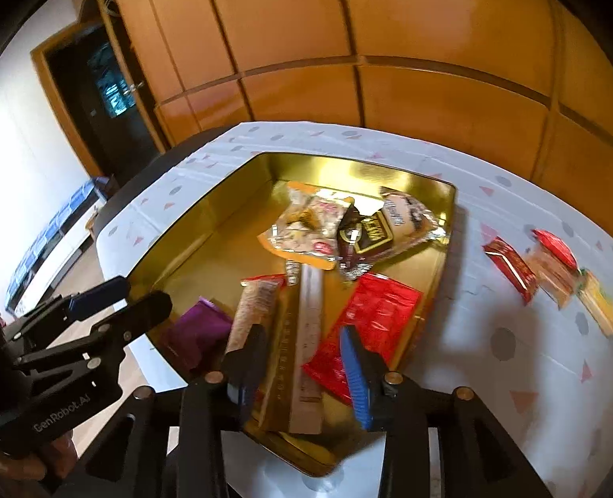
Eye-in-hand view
Tell me how far it is between the red-ended wrapper at (252, 307) and the long pale bar at (310, 307). [centimeters]
4.9cm

Tell me how far it is between the spot at pixel (429, 170) and the large red packet at (375, 315). [centimeters]
25.9cm

Tell me how far it is between the shallow gold tin tray at (209, 211) and the patterned cloth at (483, 366). [centimeters]
34.4cm

Tell me how far it is between the spot at pixel (478, 241) and the small red packet at (510, 267). [centimeters]
5.1cm

Tell me how far it is between the purple packet at (200, 331) and the spot at pixel (236, 417). [centimeters]
14.8cm

Tell me how far it is between the spot at pixel (448, 358) and the spot at pixel (215, 103). [centimeters]
92.1cm

The spot at pixel (158, 128) from the spot at pixel (399, 251), distance, in centimeters?
187.6cm

